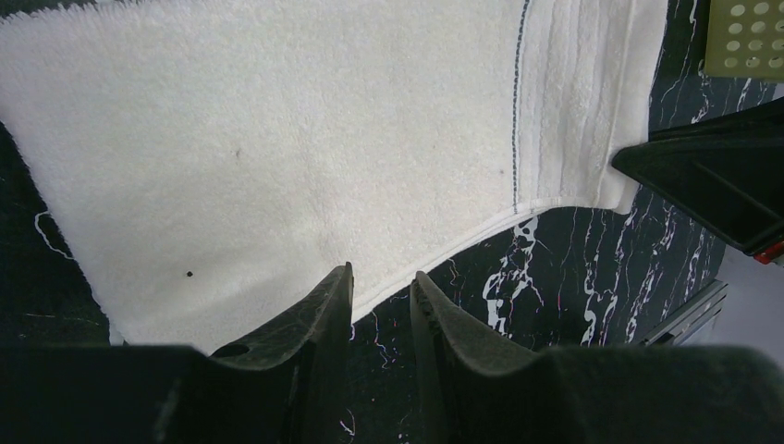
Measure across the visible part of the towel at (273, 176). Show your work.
Physical size ≈ 27.7 cm
Edges: (31, 176), (622, 176)
Size in the image = 622 - 31 = 591 px
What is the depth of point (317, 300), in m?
0.108
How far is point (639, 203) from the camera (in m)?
0.397
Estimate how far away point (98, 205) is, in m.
0.135
